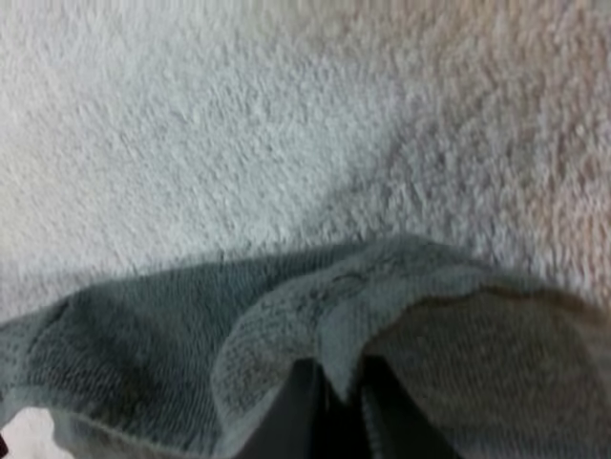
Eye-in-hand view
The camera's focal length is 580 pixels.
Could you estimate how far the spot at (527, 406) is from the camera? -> 13.2 cm
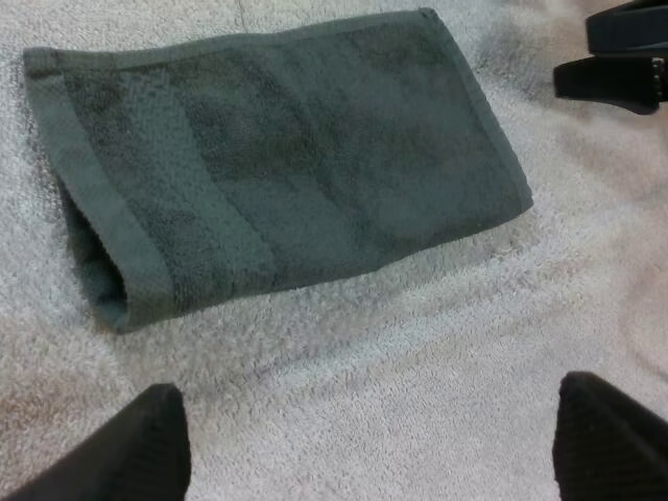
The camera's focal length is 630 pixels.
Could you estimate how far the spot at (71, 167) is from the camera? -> 28.8 cm
